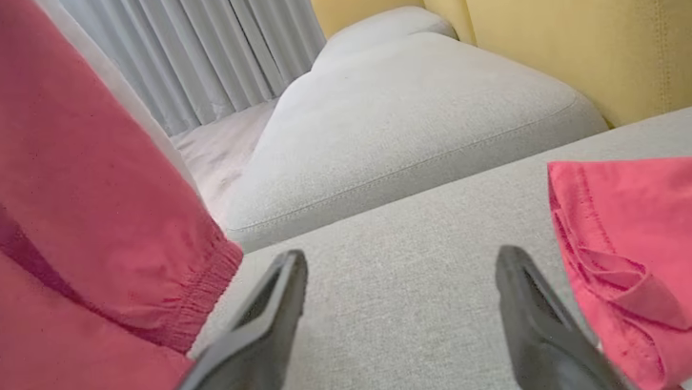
### which is deeper the spot at pixel (652, 232) or the spot at pixel (435, 185)
the spot at pixel (435, 185)

### Can you tell if the spot at pixel (75, 40) is closer to the camera than the spot at pixel (54, 385)?
no

### Which would the camera see as farther away: the spot at pixel (420, 23) or the spot at pixel (641, 183)?
the spot at pixel (420, 23)

### How far does the camera sit from the spot at pixel (581, 279)?
21.2 cm

### Next, the distance between the spot at pixel (420, 23) and the spot at pixel (75, 40).
170.2 cm

